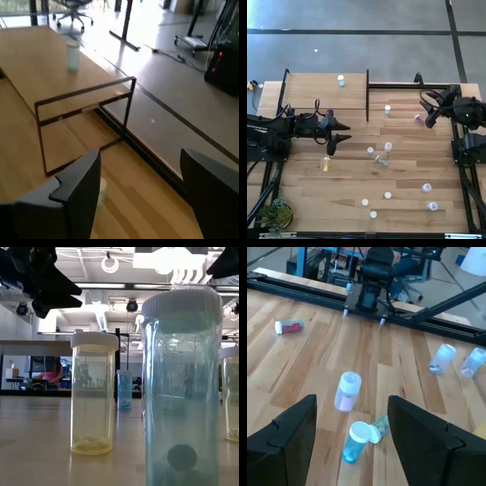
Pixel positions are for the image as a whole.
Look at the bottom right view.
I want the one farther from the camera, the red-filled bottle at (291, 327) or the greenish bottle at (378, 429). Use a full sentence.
Comparing the greenish bottle at (378, 429) and the red-filled bottle at (291, 327), the more distant object is the red-filled bottle.
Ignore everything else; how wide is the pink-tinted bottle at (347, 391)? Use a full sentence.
The width of the pink-tinted bottle at (347, 391) is 3.2 centimeters.
